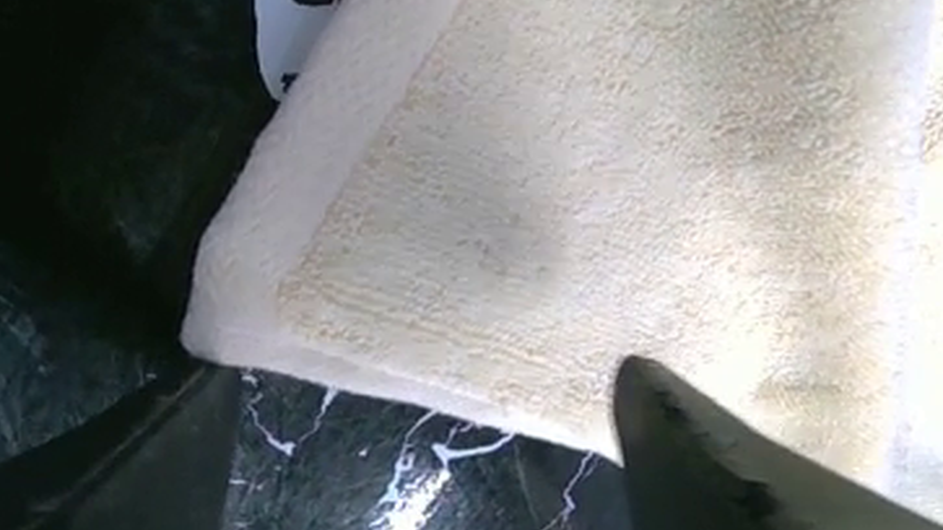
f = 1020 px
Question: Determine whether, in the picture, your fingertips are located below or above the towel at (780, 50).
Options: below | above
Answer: below

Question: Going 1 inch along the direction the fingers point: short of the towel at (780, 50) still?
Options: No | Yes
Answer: Yes

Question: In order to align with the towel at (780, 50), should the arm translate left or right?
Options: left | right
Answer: right

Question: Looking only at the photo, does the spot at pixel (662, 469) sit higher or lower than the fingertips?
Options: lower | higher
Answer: lower

